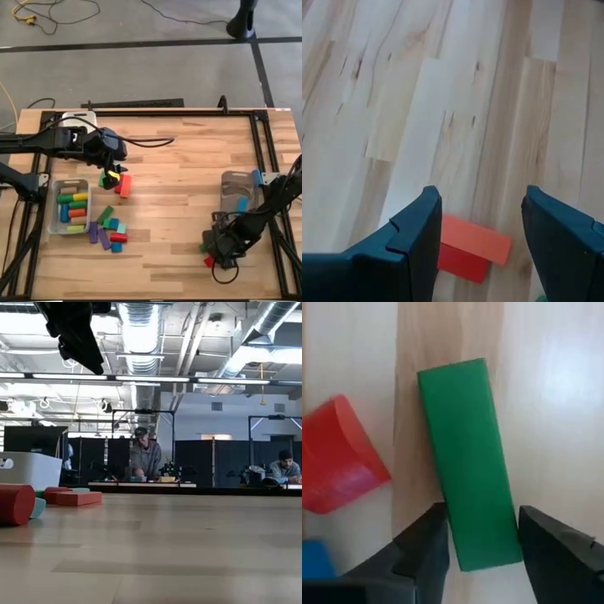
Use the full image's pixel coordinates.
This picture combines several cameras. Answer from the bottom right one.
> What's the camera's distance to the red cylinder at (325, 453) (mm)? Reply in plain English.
The range from the camera to the red cylinder at (325, 453) is 100 mm.
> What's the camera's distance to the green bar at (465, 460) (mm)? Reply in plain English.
The range from the camera to the green bar at (465, 460) is 102 mm.
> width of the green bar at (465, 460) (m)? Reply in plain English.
The estimated width of the green bar at (465, 460) is 0.024 m.
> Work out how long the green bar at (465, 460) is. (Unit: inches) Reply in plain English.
Judging from the image, the green bar at (465, 460) is about 2.9 in long.
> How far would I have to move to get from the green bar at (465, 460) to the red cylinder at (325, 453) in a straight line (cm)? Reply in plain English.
The distance from the green bar at (465, 460) to the red cylinder at (325, 453) is 4.8 cm.
